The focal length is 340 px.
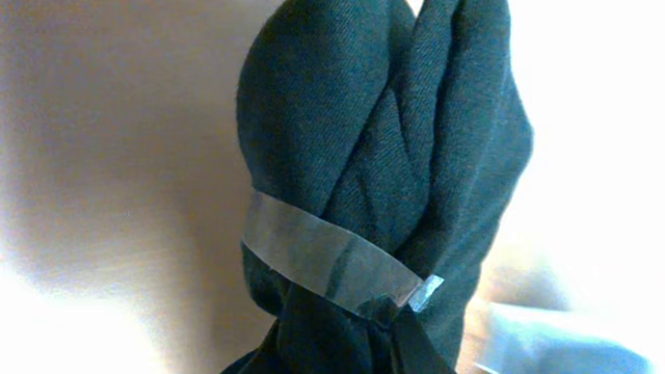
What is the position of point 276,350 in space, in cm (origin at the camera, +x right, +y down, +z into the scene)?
(-1.1, 3.0, 6.1)

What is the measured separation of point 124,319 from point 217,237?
0.051 meters

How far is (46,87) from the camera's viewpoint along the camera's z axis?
12.6 cm

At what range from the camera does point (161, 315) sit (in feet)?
0.493

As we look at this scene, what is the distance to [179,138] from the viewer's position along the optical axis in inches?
6.15

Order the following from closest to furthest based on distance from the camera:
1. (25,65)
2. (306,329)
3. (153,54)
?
(306,329) < (25,65) < (153,54)

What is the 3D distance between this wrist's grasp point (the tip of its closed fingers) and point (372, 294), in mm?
22

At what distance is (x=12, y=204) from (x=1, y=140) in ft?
0.074

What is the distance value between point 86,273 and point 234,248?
2.43 inches

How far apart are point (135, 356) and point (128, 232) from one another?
54mm

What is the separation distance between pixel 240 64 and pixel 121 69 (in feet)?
0.181

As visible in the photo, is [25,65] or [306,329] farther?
[25,65]

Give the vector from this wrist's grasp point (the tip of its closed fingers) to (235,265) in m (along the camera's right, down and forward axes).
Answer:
(-0.050, 0.006, 0.077)

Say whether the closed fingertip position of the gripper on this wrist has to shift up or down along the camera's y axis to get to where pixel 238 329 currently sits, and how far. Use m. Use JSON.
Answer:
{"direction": "down", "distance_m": 0.040}

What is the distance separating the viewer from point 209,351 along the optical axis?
16.4 cm

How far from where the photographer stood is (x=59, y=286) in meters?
0.128

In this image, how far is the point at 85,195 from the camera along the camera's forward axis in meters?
0.133

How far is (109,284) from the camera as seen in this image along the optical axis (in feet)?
0.453

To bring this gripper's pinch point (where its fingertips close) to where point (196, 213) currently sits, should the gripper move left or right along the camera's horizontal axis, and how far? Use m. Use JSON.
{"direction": "left", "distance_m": 0.065}

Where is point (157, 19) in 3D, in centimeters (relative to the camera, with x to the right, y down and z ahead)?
(-8.0, -7.6, 15.1)

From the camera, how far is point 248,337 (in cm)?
17.7

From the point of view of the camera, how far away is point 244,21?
0.581ft

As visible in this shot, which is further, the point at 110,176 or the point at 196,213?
the point at 196,213

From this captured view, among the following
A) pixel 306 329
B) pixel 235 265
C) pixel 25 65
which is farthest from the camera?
pixel 235 265

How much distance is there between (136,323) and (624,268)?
0.777m

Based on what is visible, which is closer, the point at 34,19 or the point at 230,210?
the point at 34,19

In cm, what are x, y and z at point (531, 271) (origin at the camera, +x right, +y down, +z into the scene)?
(23.7, 10.1, 40.4)
